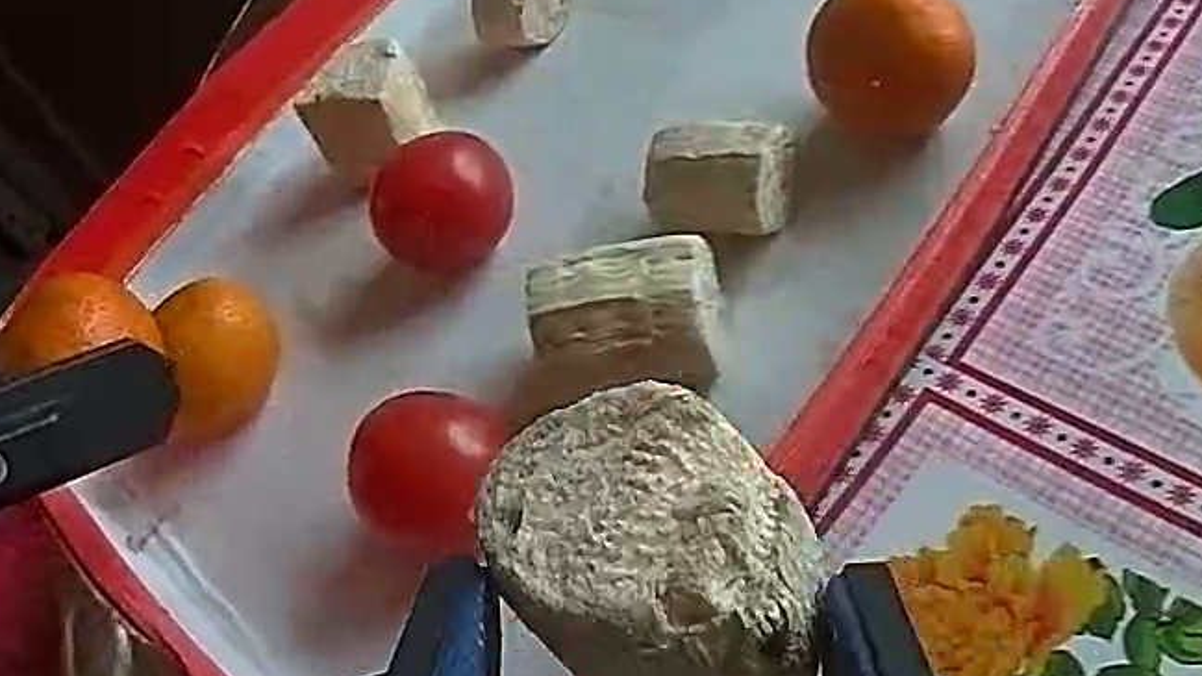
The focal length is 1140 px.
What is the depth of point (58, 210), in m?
1.198
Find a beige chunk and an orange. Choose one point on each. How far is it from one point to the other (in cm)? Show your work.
Beige chunk: pixel (638, 530), depth ≈ 11.3 cm
Orange: pixel (895, 54), depth ≈ 21.8 cm
Gap in the image plane ≈ 8.6 cm
Depth gap = 21.8 − 11.3 = 10.5 cm
Distance = √(gap in the image plane² + depth gap²) = √(8.6² + 10.5²) = 13.6 cm
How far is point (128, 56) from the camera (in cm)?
115.8
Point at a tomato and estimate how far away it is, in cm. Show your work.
Location: (441, 204)
Opposite edges: (391, 254), (495, 151)
Size in the image = √((495 − 391)² + (254 − 151)²) = 146 px
True size ≈ 3.2 cm
Distance from the camera = focal length × true size ÷ size in the image = 1140 × 3.2 ÷ 146 = 25.0 cm
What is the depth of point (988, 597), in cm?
17.2
